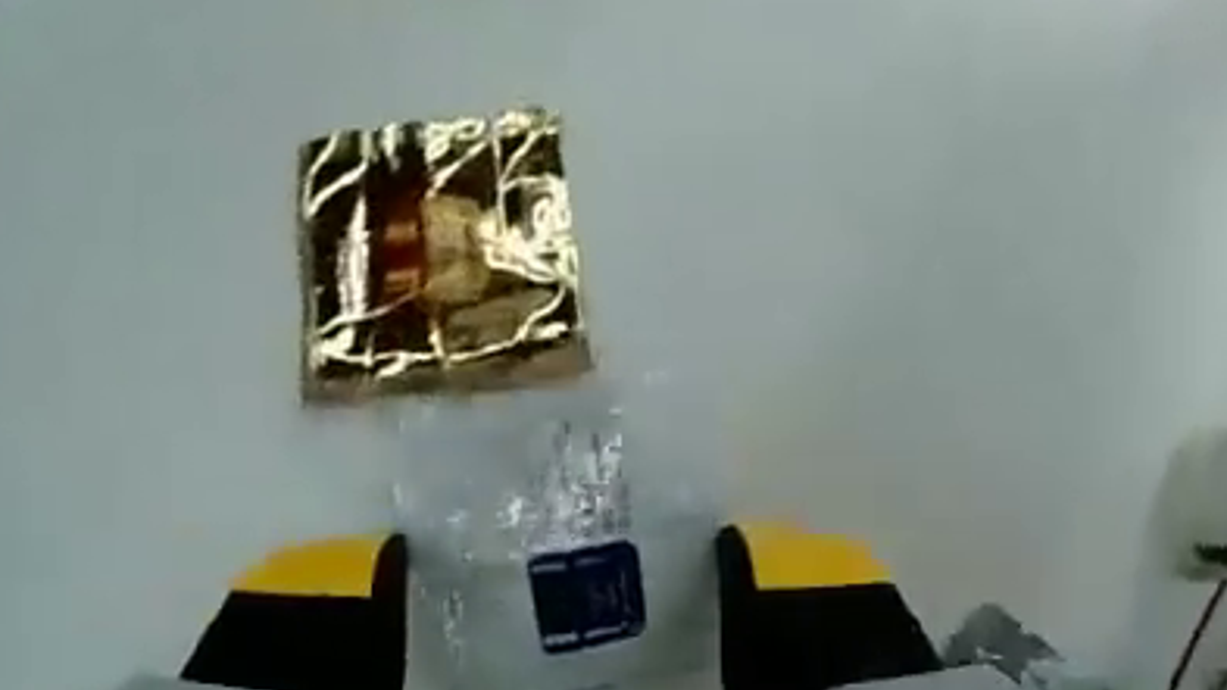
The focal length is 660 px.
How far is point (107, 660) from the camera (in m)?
0.12
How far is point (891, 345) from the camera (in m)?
0.14
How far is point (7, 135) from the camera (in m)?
0.16
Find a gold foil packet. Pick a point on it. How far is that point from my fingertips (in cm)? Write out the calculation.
Where the fingertips would meet: at (521, 506), depth: about 12.4 cm
Gold foil packet: at (432, 220), depth: about 14.8 cm
Ahead = object depth - fingertip depth = 14.8 - 12.4 = 2.4 cm
Right of the fingertips: about -2.0 cm
Down from the fingertips: about -5.7 cm
Total distance = sqrt(ahead^2 + right^2 + down^2) = sqrt(2.4^2 + (-2.0)^2 + (-5.7)^2) = 6.5 cm
